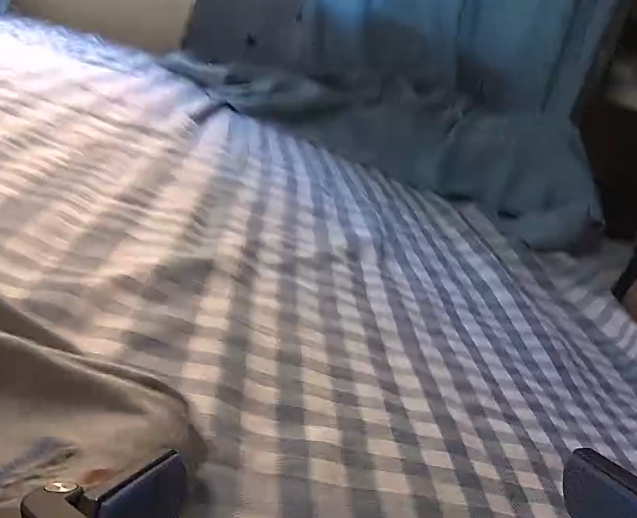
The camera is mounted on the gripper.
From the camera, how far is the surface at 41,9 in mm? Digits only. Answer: 1219
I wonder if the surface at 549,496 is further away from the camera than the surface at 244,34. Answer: no
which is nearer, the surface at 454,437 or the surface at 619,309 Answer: surface at 454,437
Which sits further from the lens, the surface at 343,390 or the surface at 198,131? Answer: surface at 198,131
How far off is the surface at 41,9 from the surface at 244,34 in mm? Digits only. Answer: 513
